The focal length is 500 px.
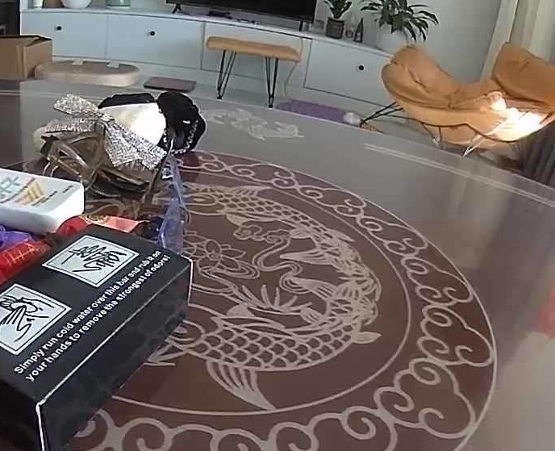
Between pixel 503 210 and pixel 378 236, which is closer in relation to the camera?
pixel 378 236

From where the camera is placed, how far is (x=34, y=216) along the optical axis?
0.841 ft

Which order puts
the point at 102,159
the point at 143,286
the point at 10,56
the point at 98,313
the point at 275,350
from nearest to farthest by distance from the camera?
1. the point at 98,313
2. the point at 143,286
3. the point at 275,350
4. the point at 102,159
5. the point at 10,56

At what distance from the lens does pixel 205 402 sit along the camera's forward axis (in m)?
0.185

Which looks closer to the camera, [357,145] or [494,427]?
[494,427]

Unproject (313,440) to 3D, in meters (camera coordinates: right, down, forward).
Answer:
(0.016, 0.082, 0.180)

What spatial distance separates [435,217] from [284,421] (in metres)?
0.269

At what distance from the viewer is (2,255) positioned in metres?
0.200

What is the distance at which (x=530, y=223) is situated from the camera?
460 mm

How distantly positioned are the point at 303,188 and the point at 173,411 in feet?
0.808

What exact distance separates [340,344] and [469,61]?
2.919 metres

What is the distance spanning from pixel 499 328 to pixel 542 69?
220.3 centimetres

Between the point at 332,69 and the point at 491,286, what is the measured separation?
2538 millimetres

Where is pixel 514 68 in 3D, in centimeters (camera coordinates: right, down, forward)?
(116.9, -79.8, 216.0)

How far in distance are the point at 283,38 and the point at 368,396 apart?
8.753 ft

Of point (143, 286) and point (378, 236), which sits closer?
point (143, 286)

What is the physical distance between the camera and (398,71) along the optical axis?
2040 mm

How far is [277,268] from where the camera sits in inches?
11.14

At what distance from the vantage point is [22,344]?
147mm

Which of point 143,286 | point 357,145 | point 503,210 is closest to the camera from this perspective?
point 143,286

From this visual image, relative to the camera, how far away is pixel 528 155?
249.5 cm

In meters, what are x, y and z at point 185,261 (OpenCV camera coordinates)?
(-0.040, 0.015, 0.211)

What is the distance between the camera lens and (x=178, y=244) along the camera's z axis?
27.2 centimetres
